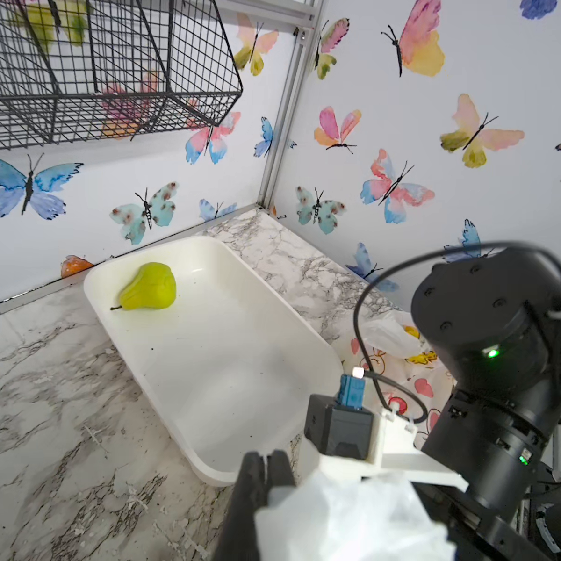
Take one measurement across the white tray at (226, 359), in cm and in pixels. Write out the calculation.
Actual size ≈ 35.5 cm
Edges: (155, 246), (287, 445)
Size in the image = √((287 − 155)² + (445 − 246)²) = 239 px
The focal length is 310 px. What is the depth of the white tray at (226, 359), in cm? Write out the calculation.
Distance = focal length × actual size / size in the image = 310 × 35.5 / 239 = 46.0 cm
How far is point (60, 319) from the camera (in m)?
0.472
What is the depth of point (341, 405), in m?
0.181
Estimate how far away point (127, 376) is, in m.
0.437
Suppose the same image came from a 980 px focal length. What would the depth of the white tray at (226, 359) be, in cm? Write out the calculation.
Distance = focal length × actual size / size in the image = 980 × 35.5 / 239 = 145.6 cm
